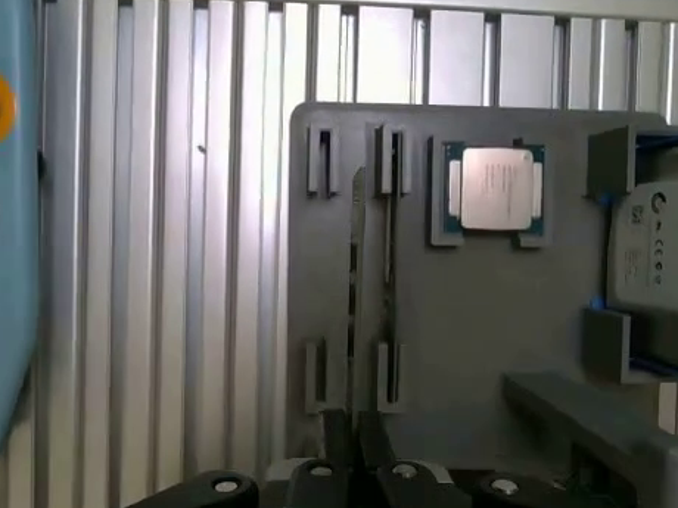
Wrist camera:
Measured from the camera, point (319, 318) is 310 millimeters away.
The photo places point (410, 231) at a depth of 313 millimeters.
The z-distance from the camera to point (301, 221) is 309 millimeters.
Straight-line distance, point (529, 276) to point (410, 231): 70 millimeters.
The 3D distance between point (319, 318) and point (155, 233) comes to 100 millimeters.
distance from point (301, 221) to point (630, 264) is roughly 169 millimeters
